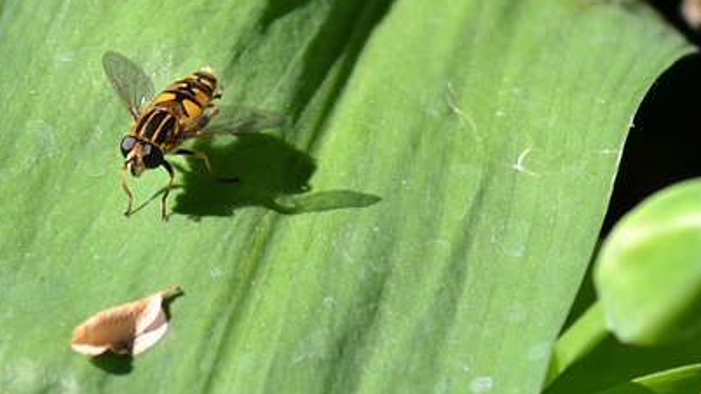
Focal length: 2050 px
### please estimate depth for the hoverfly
18.2cm

